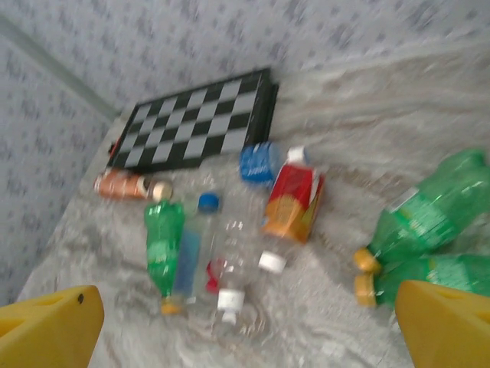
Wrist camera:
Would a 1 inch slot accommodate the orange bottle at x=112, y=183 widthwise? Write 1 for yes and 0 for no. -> 0
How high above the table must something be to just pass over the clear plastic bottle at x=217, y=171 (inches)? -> about 2.3 inches
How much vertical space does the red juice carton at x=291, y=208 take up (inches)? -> about 2.5 inches
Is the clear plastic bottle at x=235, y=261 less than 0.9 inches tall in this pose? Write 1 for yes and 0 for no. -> 0
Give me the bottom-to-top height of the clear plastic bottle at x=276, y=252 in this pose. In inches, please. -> about 1.9 inches
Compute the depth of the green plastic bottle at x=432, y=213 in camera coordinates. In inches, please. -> about 10.8 inches
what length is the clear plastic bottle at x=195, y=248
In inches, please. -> about 6.3 inches
